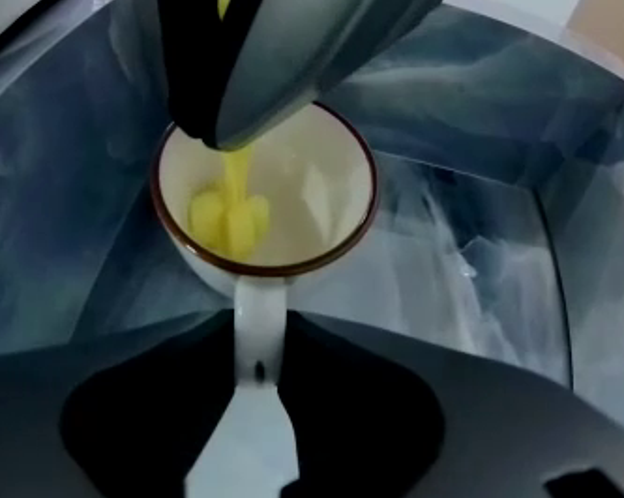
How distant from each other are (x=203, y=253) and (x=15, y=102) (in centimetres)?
9.3

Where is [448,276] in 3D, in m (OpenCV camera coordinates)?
(0.096, 0.021, 0.198)

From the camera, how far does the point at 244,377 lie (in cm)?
10.7

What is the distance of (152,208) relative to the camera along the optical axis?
172 millimetres

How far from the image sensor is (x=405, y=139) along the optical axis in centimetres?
21.0

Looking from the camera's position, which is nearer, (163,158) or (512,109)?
(163,158)

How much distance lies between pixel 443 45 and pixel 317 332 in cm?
16.9

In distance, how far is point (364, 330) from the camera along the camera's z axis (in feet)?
0.310

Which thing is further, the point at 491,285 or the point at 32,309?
the point at 491,285

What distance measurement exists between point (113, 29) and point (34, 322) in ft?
0.510

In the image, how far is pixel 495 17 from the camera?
116 millimetres

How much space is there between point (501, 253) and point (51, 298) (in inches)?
11.70

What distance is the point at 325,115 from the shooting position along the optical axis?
0.368 feet

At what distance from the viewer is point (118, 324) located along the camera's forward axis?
144 mm

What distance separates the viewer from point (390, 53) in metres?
0.145

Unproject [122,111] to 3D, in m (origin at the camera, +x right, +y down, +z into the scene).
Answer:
(-0.107, -0.075, 0.124)

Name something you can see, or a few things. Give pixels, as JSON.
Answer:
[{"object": "cream cup", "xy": [289, 197]}, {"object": "yellow brush", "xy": [223, 208]}, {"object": "plastic-lined sink", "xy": [542, 212]}]

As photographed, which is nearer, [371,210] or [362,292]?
[371,210]
